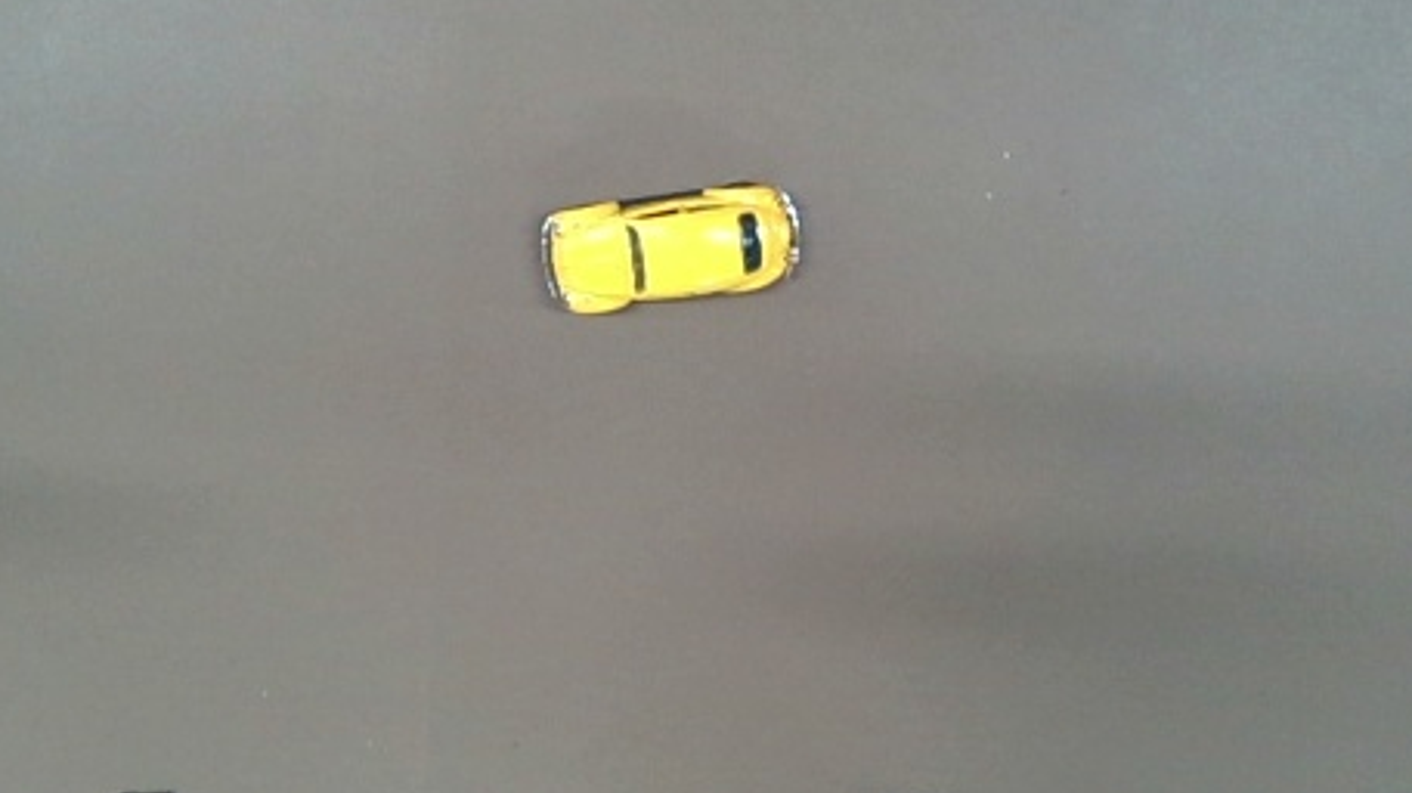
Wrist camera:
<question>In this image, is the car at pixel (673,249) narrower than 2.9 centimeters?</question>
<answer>no</answer>
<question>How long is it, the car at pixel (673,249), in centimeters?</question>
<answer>I'd say 11.4 centimeters.</answer>
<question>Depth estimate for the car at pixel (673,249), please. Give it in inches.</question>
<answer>20.2 inches.</answer>
